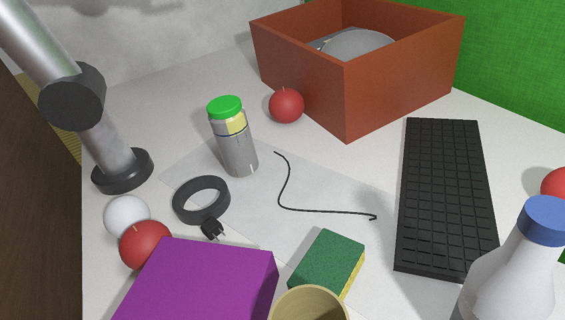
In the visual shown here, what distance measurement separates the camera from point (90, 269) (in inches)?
20.44

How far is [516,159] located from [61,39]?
47.19 inches

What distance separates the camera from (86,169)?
73.8cm

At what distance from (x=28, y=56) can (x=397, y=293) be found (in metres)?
0.626

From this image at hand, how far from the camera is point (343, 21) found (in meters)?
0.951

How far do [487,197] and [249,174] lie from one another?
0.399 meters

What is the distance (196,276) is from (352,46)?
640 millimetres

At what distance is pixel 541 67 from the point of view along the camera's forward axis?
24.16 inches

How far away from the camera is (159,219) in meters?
0.580

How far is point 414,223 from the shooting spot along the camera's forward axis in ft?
1.535

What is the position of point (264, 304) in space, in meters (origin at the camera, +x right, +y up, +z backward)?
(-0.022, -0.180, -0.401)

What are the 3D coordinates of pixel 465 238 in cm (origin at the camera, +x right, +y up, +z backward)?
(24.9, -10.7, -43.7)

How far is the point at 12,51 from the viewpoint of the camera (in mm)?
477

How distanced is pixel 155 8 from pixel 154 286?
935 millimetres

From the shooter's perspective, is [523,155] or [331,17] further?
[331,17]

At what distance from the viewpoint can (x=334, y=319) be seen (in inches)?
13.07

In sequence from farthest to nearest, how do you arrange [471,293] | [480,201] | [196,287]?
[480,201]
[196,287]
[471,293]

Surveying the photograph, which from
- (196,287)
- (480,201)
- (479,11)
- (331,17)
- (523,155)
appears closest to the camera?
(196,287)

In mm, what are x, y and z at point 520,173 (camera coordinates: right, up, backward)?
(394, -22, -531)

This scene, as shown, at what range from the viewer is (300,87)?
2.390 ft

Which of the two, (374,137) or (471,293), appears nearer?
(471,293)

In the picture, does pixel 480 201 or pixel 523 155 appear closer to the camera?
pixel 480 201

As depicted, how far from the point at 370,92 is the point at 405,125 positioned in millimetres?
126
